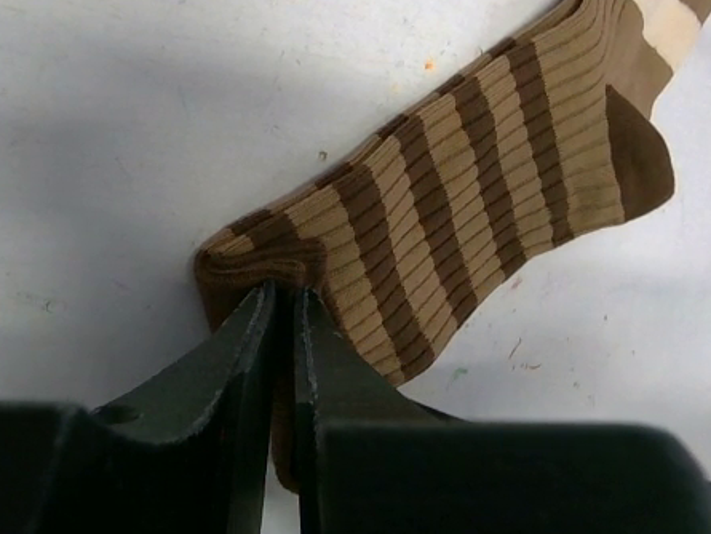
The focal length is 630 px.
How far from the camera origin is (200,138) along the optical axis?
0.459ft

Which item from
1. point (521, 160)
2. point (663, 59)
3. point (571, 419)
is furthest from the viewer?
point (571, 419)

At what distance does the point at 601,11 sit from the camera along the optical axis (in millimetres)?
216

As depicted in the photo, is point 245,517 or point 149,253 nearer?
point 245,517

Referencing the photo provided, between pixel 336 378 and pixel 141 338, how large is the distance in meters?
0.071

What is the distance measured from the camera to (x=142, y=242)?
13.8 centimetres

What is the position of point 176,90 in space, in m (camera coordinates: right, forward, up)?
(-0.039, 0.133, 0.039)

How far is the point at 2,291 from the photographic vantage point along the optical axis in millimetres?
122

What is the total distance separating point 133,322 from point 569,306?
0.607ft

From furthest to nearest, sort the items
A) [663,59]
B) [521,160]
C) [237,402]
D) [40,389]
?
[663,59] > [521,160] > [40,389] > [237,402]

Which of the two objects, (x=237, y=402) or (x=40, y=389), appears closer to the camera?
(x=237, y=402)

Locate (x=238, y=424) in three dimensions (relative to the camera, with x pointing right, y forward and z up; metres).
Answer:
(-0.019, 0.101, -0.025)

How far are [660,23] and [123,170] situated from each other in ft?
0.733

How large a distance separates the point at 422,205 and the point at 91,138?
0.100 meters

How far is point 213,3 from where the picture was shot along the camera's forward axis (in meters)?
0.133

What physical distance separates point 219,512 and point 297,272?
8.2 centimetres

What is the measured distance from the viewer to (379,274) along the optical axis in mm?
184

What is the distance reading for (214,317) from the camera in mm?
154

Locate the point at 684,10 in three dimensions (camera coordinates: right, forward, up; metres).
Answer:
(0.135, 0.258, 0.105)

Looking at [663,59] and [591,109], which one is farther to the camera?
[663,59]

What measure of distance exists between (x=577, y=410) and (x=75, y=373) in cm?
22.9

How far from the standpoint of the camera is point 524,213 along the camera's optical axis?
22.2 centimetres

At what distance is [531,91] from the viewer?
0.206 m
